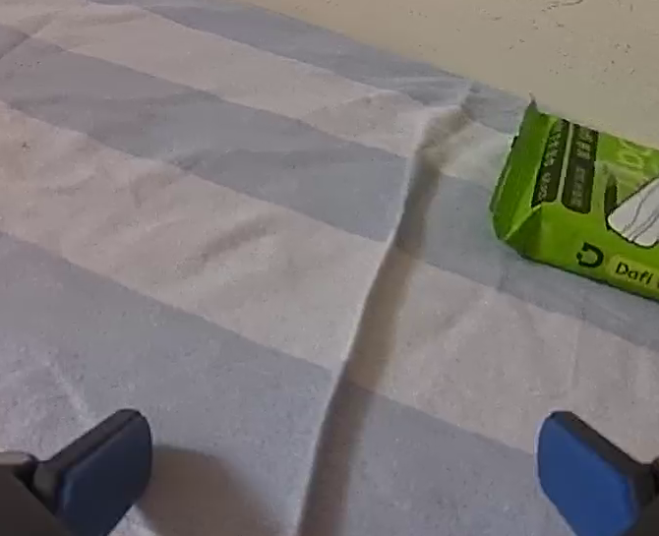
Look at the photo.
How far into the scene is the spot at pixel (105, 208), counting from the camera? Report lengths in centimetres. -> Around 22.9 cm
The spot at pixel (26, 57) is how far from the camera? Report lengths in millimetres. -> Around 303 mm
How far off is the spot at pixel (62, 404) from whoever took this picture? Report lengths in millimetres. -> Around 168 mm
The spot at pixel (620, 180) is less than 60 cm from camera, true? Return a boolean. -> True
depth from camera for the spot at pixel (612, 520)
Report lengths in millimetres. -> Around 104 mm
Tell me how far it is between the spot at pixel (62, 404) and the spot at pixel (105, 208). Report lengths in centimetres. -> Around 8.1 cm
